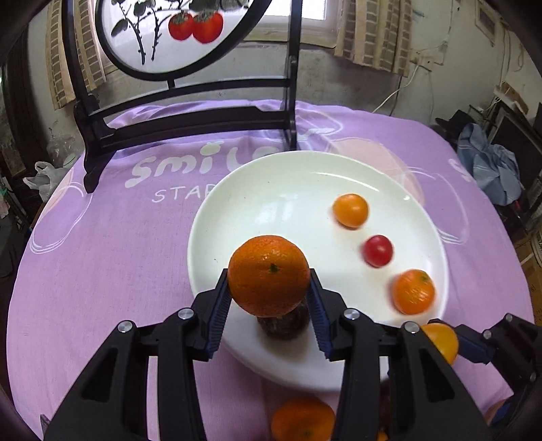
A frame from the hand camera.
Question: If you put the small red tomato at (377, 251) next to the orange at (268, 270) on a table, which would be longer?
Answer: The orange

Question: Moving the orange at (268, 270) horizontally to reach the small red tomato at (377, 251): right or left?
Answer: Right

Question: As the frame is displayed, does the orange at (268, 270) sit down or up from the white plate at (285, 195)?
Answer: Down

Question: If the white plate at (285, 195) stays put, which way does the small red tomato at (377, 251) go to reach it, right or left?
Answer: Left

Question: relative to the camera, is the small red tomato at (377, 251) farther or closer than the orange at (268, 270)?
Answer: Farther

Question: Camera-relative depth: does the orange at (268, 270) move closer or farther to get to the white plate at (285, 195)?
Answer: Farther

